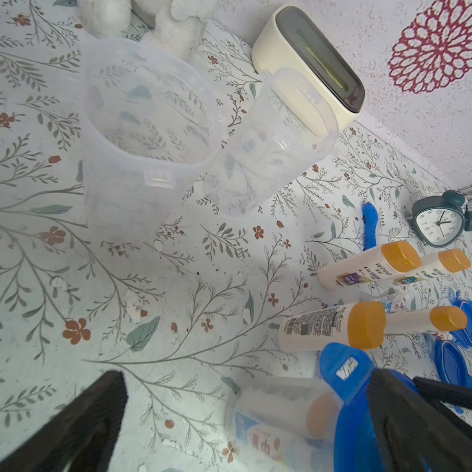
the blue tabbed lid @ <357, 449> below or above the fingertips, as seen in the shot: below
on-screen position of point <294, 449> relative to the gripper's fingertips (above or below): below
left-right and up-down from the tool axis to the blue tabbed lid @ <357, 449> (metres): right by 0.050, then down by 0.058
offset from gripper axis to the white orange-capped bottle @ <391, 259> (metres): right by 0.151, then down by 0.066
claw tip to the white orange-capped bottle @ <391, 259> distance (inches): 9.7
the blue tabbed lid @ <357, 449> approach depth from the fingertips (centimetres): 0.8
